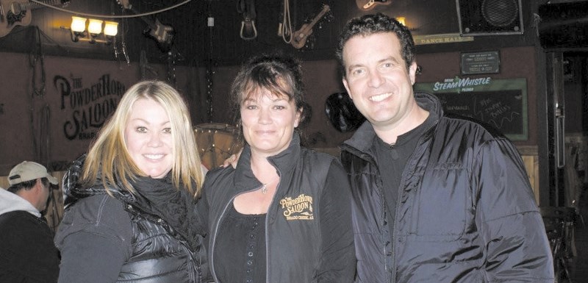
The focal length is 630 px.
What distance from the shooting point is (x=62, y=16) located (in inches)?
316

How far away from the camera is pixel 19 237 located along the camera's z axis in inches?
138

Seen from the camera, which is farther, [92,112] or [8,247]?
[92,112]

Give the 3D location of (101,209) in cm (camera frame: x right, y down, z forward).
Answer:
(-60, 21, 197)

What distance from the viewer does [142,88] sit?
2.29 metres

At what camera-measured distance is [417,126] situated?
7.55ft

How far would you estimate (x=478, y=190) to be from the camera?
2.03 meters

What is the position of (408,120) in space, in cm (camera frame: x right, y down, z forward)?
(42, -8, 230)

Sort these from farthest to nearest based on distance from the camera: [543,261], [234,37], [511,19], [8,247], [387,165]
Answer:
[234,37] → [511,19] → [8,247] → [387,165] → [543,261]

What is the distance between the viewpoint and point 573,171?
1105 centimetres

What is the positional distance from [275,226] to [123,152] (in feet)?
2.00

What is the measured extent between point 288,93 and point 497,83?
21.6 ft

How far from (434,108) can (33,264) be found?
2434mm

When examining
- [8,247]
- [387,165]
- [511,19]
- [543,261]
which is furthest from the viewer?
[511,19]

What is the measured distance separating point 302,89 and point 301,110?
0.29 feet

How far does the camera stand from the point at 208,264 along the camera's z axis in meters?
2.46

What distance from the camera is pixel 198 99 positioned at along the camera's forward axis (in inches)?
420

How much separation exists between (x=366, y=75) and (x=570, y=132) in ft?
49.6

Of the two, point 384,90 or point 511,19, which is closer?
point 384,90

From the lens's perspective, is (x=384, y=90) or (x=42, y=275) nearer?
(x=384, y=90)

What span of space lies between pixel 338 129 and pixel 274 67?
7118 mm

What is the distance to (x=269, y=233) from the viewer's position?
7.63 feet

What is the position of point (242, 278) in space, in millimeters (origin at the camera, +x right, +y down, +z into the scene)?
(-192, 506, 2332)
